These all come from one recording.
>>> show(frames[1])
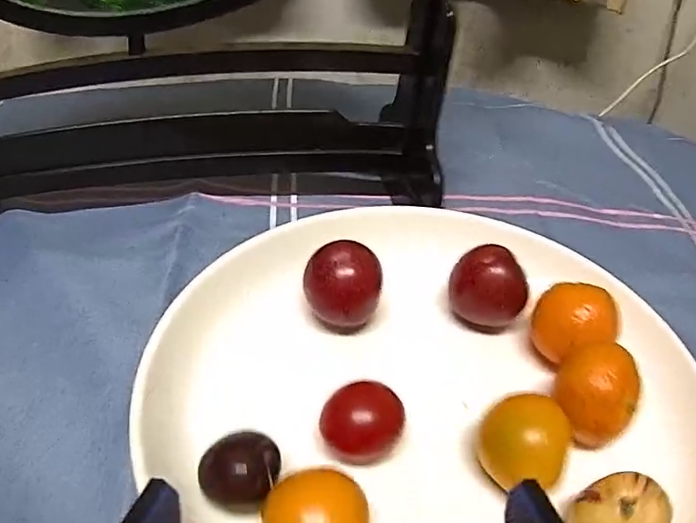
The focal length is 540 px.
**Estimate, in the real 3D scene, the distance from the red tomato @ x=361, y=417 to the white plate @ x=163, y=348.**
Around 84 mm

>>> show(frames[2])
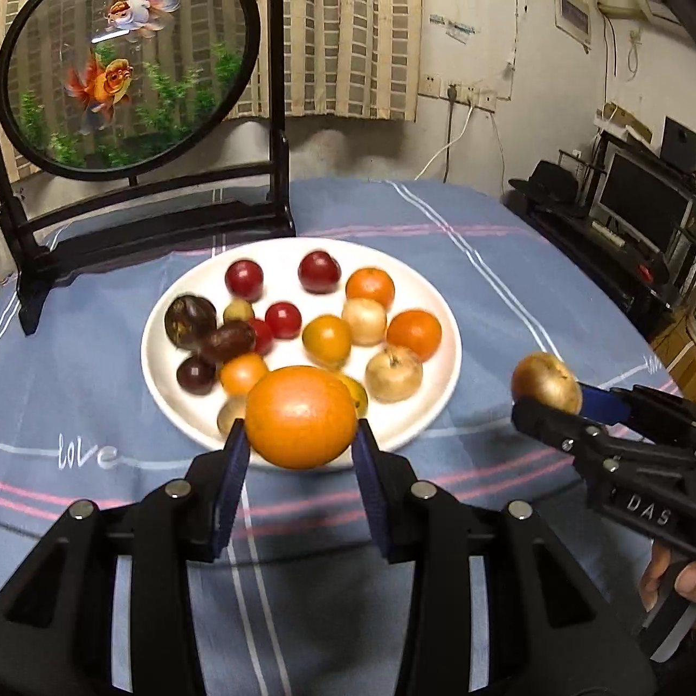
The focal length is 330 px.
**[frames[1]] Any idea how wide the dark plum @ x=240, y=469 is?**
Around 25 mm

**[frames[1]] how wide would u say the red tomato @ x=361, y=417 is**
Around 32 mm

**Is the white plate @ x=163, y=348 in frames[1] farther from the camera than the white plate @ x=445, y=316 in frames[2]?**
No

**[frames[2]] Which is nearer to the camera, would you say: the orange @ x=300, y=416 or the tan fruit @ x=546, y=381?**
The orange

